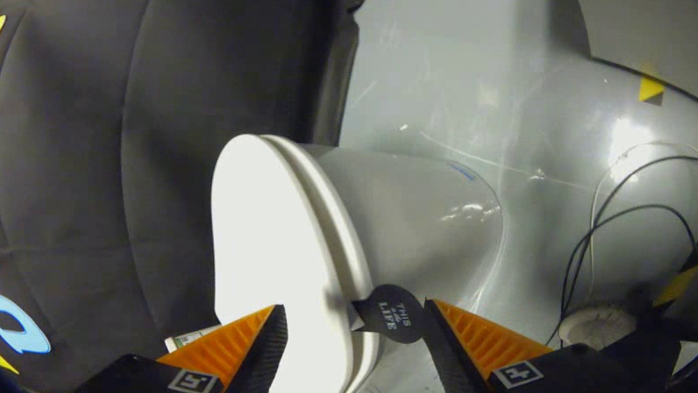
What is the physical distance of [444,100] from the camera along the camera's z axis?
415mm

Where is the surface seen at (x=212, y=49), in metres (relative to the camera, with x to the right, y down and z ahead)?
(-0.302, -0.368, 0.513)

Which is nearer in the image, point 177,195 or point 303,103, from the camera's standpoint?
point 177,195

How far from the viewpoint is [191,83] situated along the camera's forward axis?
518 mm

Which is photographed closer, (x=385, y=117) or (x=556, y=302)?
(x=556, y=302)

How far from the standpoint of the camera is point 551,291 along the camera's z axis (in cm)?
29.5

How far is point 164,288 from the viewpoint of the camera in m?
0.62

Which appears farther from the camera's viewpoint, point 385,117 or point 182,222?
point 182,222

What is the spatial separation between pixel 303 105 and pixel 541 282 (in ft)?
2.19

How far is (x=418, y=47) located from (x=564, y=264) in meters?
0.45

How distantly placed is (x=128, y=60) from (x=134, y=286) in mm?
614

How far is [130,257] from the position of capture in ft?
1.78

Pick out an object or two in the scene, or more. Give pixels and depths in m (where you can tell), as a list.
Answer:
- small round white fitting [598,322]
- white toilet [424,215]
- glossy grey floor [487,81]: 0.347 m

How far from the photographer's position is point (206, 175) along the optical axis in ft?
2.02

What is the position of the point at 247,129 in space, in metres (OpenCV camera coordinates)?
(-0.238, -0.179, 0.640)

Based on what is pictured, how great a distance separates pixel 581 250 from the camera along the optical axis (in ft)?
0.86

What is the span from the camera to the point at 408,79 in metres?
0.47

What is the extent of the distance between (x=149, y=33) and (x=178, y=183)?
397 mm
